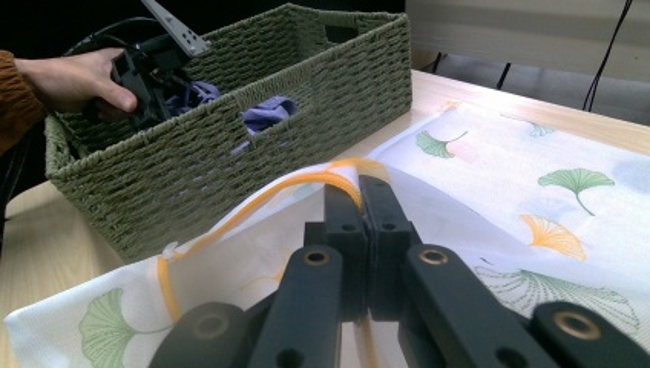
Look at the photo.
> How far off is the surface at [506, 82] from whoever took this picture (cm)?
155.1
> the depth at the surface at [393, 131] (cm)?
41.8
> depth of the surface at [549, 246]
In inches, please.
10.0
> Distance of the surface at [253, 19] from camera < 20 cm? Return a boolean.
false
